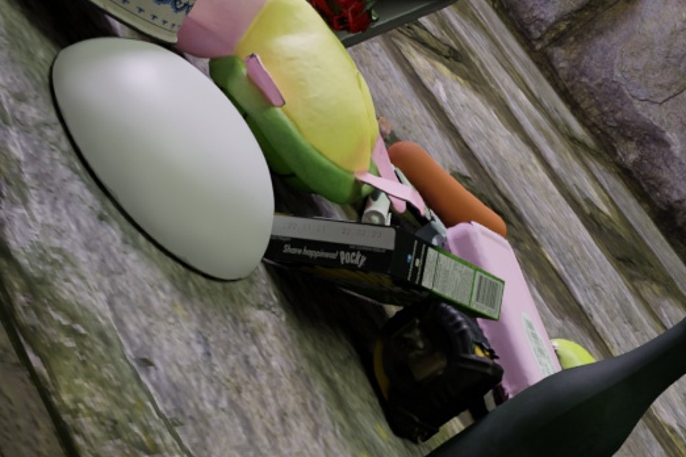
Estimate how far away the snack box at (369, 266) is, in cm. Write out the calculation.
Edge pixels: (267, 245), (504, 284)
Actual span ≈ 13.9 cm
Span in the image = √((504 − 267)² + (284 − 245)²) = 240 px
Focal length ≈ 1210 px
Distance from the camera = focal length × actual span / span in the image = 1210 × 13.9 / 240 = 70.1 cm
